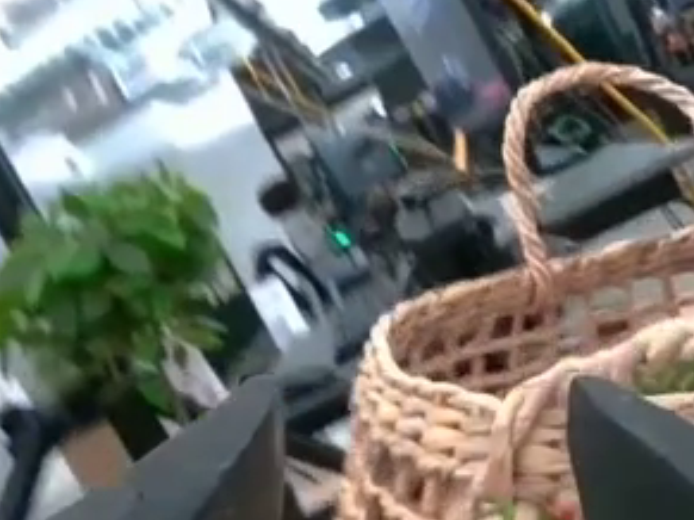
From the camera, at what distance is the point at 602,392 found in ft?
0.321

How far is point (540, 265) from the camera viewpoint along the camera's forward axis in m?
0.454

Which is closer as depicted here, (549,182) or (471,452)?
(471,452)

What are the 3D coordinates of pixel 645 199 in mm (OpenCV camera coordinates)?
(410, -83, 1051)

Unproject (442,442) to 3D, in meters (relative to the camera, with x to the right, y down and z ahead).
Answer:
(0.033, 0.063, 0.263)

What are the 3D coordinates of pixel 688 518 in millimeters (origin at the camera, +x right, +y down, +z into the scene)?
(34, 26, 75)

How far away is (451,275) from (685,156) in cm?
55.3

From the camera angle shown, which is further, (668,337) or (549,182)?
(549,182)

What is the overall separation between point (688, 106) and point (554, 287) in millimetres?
126

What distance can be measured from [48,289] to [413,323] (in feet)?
1.077

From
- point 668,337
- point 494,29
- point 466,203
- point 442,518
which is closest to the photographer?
point 668,337

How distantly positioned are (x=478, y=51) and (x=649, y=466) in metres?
1.098

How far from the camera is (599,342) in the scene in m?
0.471

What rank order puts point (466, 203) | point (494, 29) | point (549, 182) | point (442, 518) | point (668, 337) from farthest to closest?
point (549, 182) → point (494, 29) → point (466, 203) → point (442, 518) → point (668, 337)

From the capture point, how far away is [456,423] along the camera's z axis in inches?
10.33

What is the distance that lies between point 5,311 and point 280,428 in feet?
2.041

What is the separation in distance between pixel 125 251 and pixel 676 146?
0.798 m

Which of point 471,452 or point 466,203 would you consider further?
point 466,203

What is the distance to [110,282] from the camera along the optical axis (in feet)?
2.006

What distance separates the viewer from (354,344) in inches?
48.68

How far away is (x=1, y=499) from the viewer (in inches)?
34.87

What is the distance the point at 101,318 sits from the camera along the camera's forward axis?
2.027 feet

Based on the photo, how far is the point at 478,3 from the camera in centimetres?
107.6
